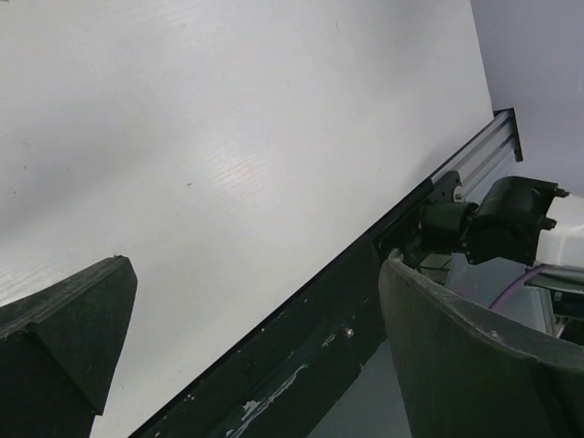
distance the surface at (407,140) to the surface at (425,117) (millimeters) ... 51
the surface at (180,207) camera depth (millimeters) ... 350
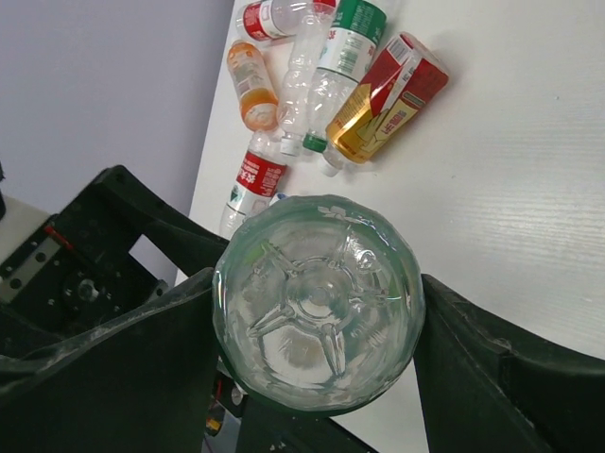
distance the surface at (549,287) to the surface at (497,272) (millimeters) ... 46
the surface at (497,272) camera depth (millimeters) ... 365
